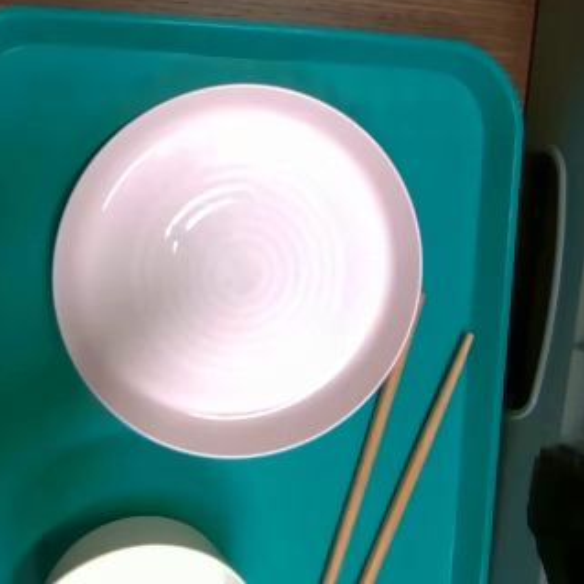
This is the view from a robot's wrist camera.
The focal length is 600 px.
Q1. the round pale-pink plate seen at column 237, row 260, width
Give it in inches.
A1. 7.4 in

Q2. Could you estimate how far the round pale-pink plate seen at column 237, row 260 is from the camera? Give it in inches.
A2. 12.1 in

